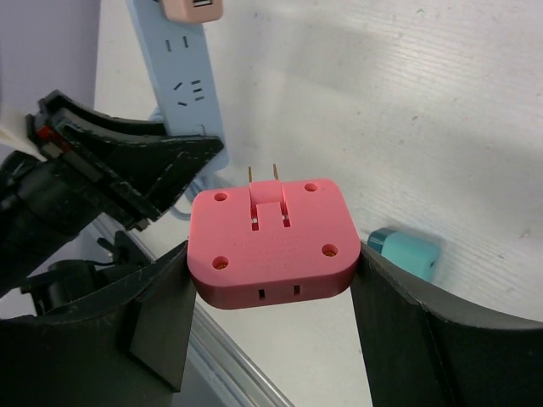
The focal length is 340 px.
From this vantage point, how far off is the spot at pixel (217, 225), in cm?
~13.2 centimetres.
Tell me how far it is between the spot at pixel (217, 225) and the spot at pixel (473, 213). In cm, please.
~17.4 centimetres.
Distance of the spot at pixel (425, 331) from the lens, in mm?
~69 millimetres.
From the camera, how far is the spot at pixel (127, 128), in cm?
~26.5 centimetres.
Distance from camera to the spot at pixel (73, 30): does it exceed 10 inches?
Yes.
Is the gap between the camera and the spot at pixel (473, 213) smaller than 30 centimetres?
Yes.
